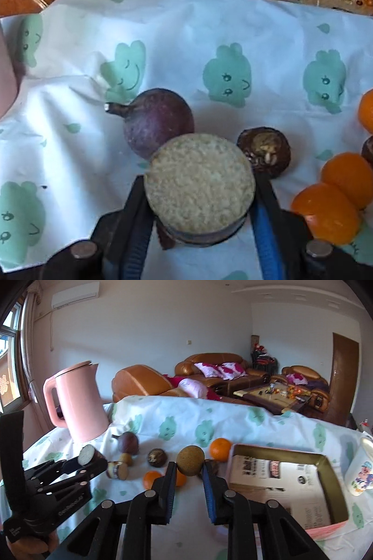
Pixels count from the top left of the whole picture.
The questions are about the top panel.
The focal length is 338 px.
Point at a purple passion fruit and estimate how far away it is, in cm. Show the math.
Location: (158, 121)
Endpoints: (124, 134), (182, 97)
Apparent size = √((182 − 124)² + (134 − 97)²) = 69 px
Physical size ≈ 4.4 cm
Distance = focal length × physical size / apparent size = 338 × 4.4 / 69 = 21.6 cm
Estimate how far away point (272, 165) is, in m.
0.212
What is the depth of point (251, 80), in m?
0.308
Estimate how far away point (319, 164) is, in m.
0.232
